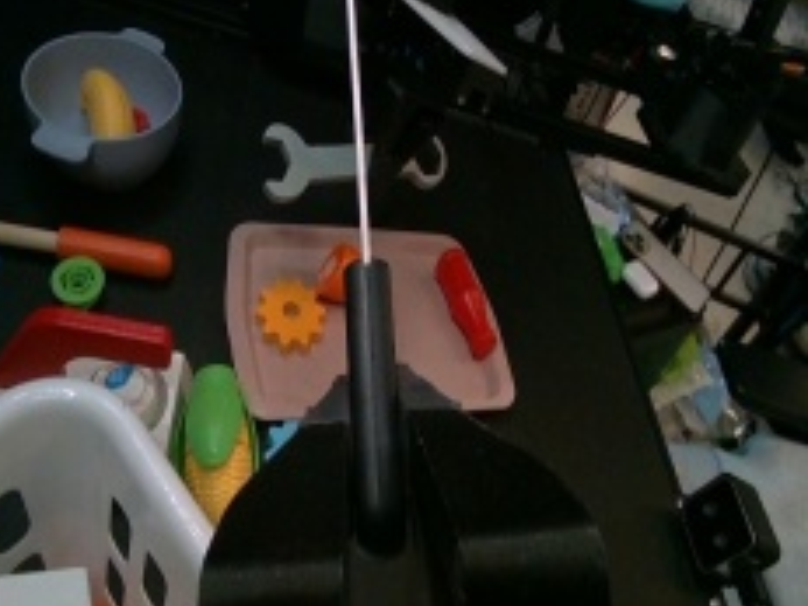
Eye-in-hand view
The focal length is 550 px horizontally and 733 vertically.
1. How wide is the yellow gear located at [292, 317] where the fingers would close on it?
0.048 meters
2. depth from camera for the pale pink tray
0.440 meters
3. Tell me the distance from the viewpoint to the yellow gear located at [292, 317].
0.408 meters
